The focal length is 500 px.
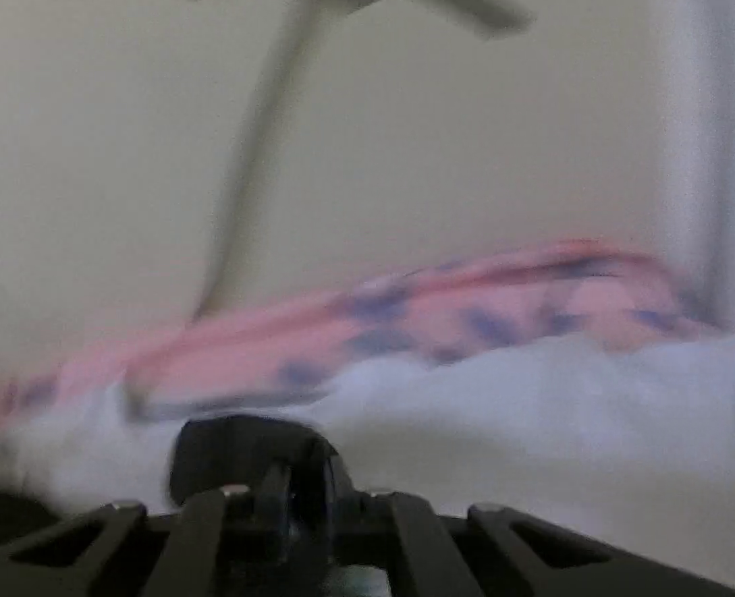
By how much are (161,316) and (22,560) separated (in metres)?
0.353

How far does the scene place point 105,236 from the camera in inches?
13.88

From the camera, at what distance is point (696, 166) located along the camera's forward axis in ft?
1.077

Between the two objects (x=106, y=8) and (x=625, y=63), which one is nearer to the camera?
(x=106, y=8)

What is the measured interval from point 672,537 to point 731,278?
245mm

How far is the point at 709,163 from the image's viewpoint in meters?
0.316

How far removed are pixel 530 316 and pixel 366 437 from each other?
0.165m

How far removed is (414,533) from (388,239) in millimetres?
326

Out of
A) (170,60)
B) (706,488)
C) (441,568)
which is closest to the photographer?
(441,568)

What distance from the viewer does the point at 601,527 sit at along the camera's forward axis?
0.664 ft

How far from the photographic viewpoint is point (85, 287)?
366mm

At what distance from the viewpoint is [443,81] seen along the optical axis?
1.136 feet

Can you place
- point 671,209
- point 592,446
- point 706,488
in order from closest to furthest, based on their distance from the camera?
1. point 706,488
2. point 592,446
3. point 671,209

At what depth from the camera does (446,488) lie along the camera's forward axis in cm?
24.6

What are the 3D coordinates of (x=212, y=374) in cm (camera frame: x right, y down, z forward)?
(-11.7, 5.6, 36.7)

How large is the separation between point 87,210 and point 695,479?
43.8cm

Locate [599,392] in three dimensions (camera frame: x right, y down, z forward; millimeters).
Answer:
(148, 55, 292)

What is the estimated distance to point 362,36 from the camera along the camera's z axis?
323 mm

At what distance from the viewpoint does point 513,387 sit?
31.0cm

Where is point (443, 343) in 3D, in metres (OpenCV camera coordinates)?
(0.056, 0.032, 0.365)

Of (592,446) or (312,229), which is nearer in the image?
(592,446)

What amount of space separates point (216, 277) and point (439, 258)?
0.177m

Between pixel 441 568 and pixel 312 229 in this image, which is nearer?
pixel 441 568
